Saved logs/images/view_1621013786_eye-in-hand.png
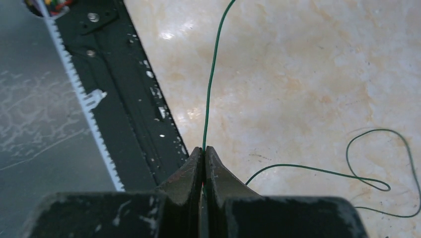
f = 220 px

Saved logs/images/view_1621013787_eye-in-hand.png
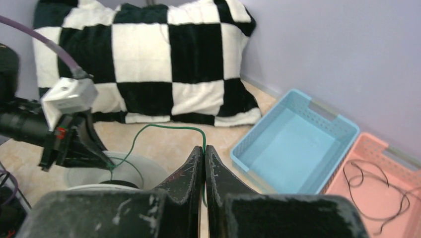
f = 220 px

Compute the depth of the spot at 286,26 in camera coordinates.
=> 568 millimetres.
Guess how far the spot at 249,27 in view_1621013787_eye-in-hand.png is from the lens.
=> 625 millimetres.
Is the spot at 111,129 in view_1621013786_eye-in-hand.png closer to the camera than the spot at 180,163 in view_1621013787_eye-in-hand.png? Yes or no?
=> Yes.
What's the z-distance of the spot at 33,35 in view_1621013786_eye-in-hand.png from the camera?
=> 345 millimetres.
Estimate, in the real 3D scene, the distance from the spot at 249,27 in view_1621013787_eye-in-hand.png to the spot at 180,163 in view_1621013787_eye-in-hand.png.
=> 442 millimetres.
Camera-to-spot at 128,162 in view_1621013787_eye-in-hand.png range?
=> 377 millimetres.
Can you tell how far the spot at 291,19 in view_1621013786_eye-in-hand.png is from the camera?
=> 294 millimetres.
